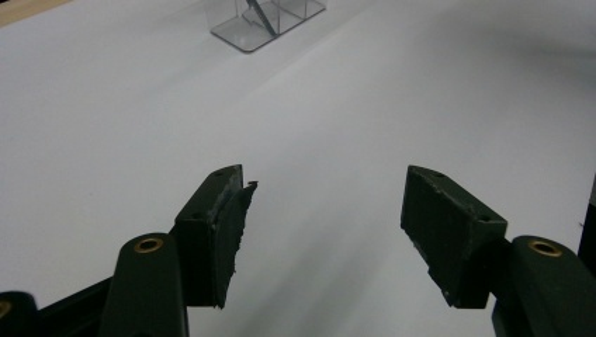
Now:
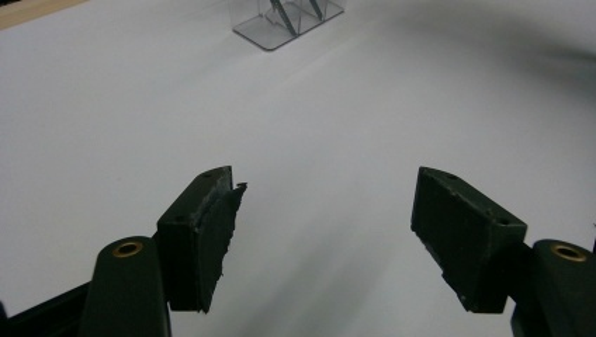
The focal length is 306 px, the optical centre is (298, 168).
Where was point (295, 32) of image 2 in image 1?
[275, 33]
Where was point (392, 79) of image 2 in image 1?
[376, 77]
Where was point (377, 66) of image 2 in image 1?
[360, 64]
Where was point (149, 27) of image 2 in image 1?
[124, 32]
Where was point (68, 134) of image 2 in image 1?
[39, 147]
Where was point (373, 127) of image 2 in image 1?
[356, 127]
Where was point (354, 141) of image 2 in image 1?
[338, 142]
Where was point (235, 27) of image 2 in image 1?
[213, 29]
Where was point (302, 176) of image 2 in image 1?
[285, 181]
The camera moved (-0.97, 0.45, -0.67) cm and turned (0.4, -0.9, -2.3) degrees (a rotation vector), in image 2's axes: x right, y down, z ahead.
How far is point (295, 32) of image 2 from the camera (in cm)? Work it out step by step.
Same point in image 1: (275, 33)
Lens distortion: small
Corrected for the turn = (275, 33) rotated by (-0.4, 0.9, 2.3) degrees = (285, 35)
Disparity in x = 285 − 295 = -10 px
Pixels from centre = 285 − 298 = -13 px
Depth = (focal length × move right − pixels from centre × move ahead) / disparity = (306 × (-0.97) − (-13) × (-0.67)) / (-10) = (-296.82 − 8.71) / (-10) = -305.53 / (-10) = 30.6 cm
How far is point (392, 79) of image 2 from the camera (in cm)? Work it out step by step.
Same point in image 1: (376, 77)
Lens distortion: small
Corrected for the turn = (376, 77) rotated by (-0.4, 0.9, 2.3) degrees = (385, 82)
Disparity in x = 385 − 392 = -7 px, too small to triangulate
Estimated depth ≈ 28.8 cm
